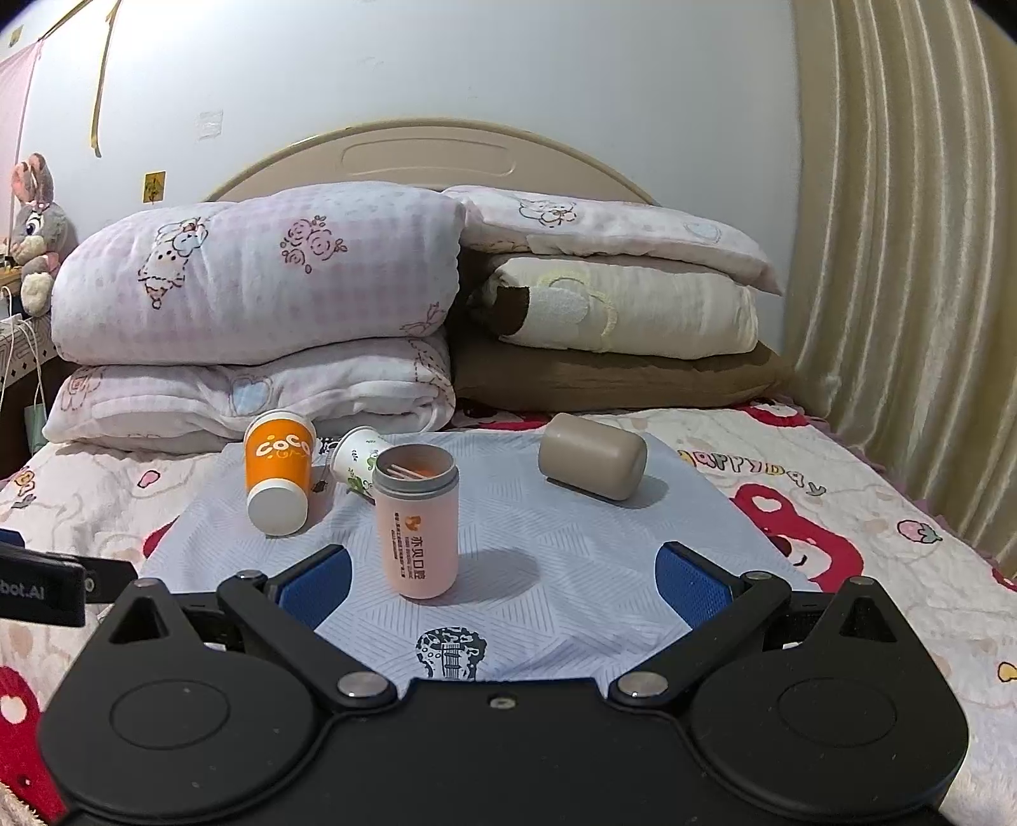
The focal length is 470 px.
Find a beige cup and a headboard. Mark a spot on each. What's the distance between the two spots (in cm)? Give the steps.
Beige cup: at (590, 463), depth ≈ 48.2 cm
Headboard: at (426, 148), depth ≈ 91.3 cm
Gap in the image plane ≈ 73.4 cm
Depth gap = 91.3 - 48.2 = 43.1 cm
Straight-line distance = √(gap in the image plane² + depth gap²) = √(73.4² + 43.1²) = 85.1 cm
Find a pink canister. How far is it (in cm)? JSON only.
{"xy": [417, 520], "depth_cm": 31.0}
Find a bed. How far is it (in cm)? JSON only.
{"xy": [826, 482], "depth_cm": 59.8}
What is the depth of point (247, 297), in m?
0.494
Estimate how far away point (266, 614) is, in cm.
7.2
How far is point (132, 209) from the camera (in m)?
0.880
